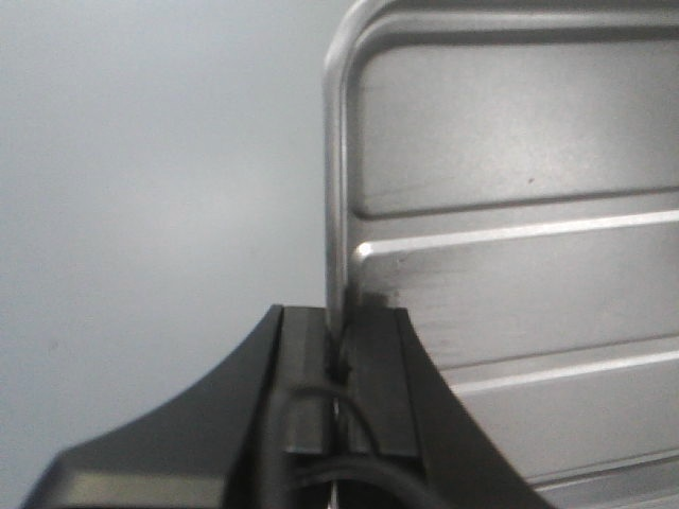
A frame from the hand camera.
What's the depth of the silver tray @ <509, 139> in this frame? That's 12.4 centimeters.
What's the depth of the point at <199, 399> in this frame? That's 7.9 centimeters.
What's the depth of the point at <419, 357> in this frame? That's 9.8 centimeters.
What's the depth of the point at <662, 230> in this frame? That's 14.2 centimeters.
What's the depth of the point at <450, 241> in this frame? That's 12.8 centimeters.
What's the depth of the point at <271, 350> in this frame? That's 9.9 centimeters.
